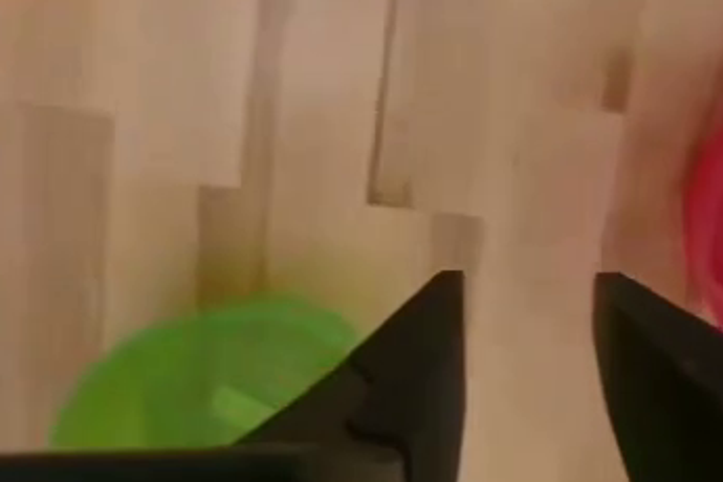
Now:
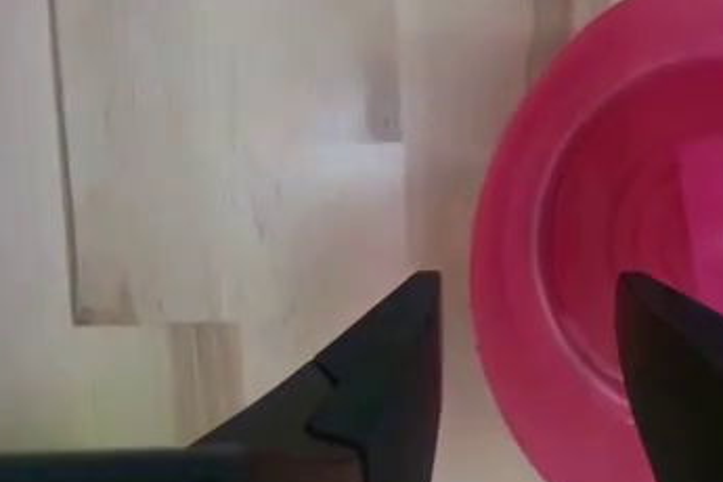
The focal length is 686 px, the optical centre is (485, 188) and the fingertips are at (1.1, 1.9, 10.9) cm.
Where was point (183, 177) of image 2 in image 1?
[466, 112]
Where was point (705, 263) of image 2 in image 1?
out of view
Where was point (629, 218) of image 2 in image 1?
out of view
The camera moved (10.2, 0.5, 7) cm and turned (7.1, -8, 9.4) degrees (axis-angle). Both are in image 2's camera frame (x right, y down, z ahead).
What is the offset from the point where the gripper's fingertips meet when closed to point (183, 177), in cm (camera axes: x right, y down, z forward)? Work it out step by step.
Same point in image 1: (466, 112)
Lens distortion: small
Corrected for the turn = (466, 112) rotated by (-7.1, 8, -9.4) degrees = (556, 193)
Disparity in x = 556 - 183 = 373 px
Pixels from centre = 556 - 485 = 71 px
Depth = (focal length * move right - pixels from centre * move ahead) / disparity = (686 * 10.2 - 71 * 7) / 373 = (6997.2 - 497) / 373 = 6500.2 / 373 = 17.4 cm
Right of the camera = (x - centre x) * depth / focal length = (183 - 485) * 17.4 / 686 = -7.7 cm
Down from the camera = (y - centre y) * depth / focal length = (177 - 188) * 17.4 / 686 = -0.3 cm
From the fingertips = (right, down, depth) - fingertips = (-7.7, -0.3, 17.4) - (1.1, 1.9, 10.9) = (-8.8, -2.2, 6.5) cm
Between the fingers? no
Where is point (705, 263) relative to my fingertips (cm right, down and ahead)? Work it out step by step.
Same point in image 1: out of view, so can't triangulate
Depth by eye: about 16.4 cm
Right of the camera = (x - centre x) * depth / focal length = (705 - 485) * 16.4 / 686 = 5.3 cm
Down from the camera = (y - centre y) * depth / focal length = (263 - 188) * 16.4 / 686 = 1.8 cm
From the fingertips = (right, down, depth) - fingertips = (5.3, 1.8, 16.4) - (1.1, 1.9, 10.9) = (4.2, -0.1, 5.5) cm
Between the fingers? no
